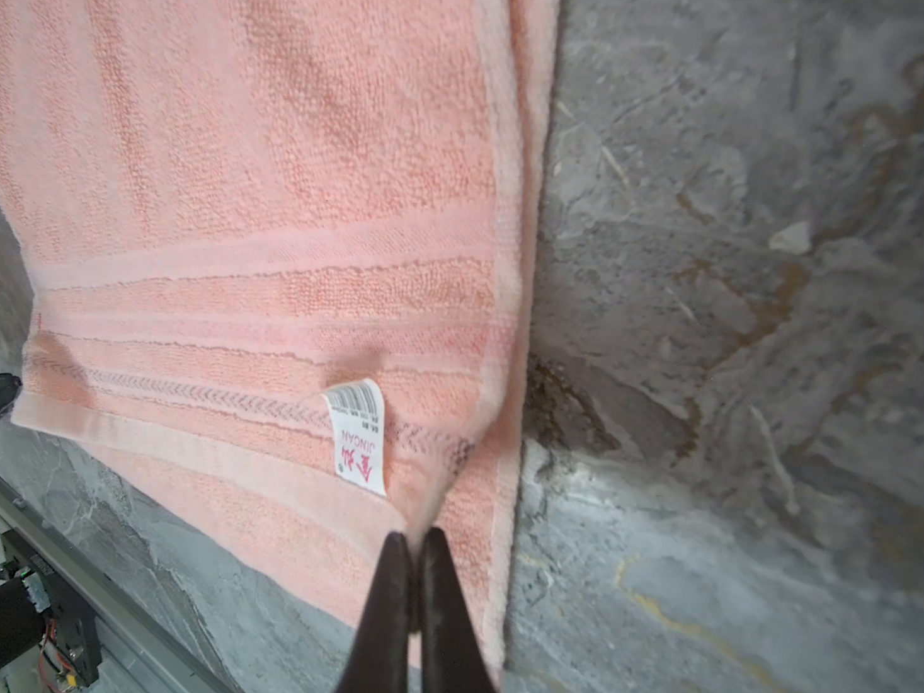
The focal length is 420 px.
**Question:** what depth is the white tag at
Answer in inches.
**Answer:** 5.6 in.

**Question:** How long is the white tag, as best you can tell, in inches?
**Answer:** 1.4 in.

